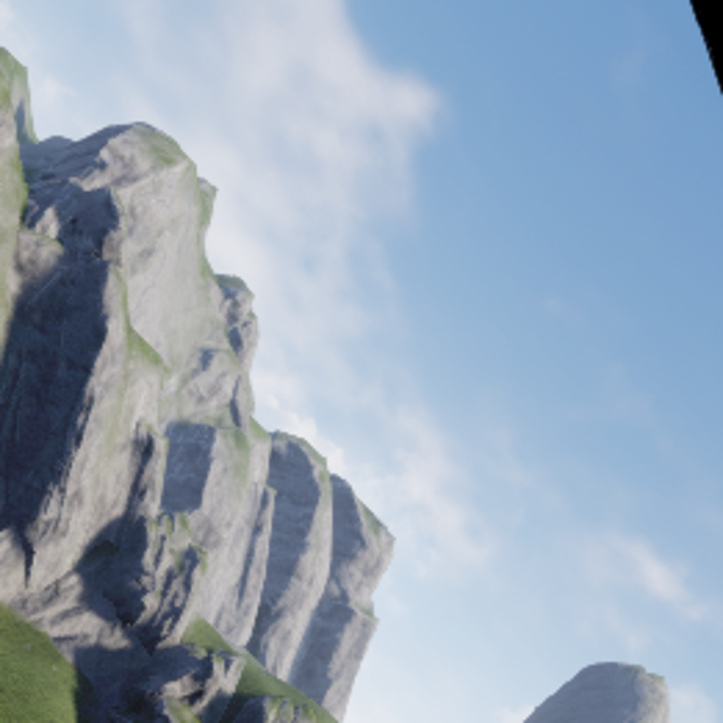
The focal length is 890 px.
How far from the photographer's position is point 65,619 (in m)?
77.2

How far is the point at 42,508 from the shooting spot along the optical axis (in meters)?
79.5

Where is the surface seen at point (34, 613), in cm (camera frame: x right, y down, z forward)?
(-2775, 2219, 7575)

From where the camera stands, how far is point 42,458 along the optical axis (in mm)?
81998

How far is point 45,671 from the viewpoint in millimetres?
69579

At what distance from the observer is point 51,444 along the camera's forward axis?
271 ft

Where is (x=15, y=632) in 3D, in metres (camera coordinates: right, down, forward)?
(-28.28, 22.91, 72.64)

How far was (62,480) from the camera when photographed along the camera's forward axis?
80.6 m

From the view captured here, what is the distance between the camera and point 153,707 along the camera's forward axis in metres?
73.0

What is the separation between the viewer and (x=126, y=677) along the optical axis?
7699 centimetres

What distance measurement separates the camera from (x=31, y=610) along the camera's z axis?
75826 mm
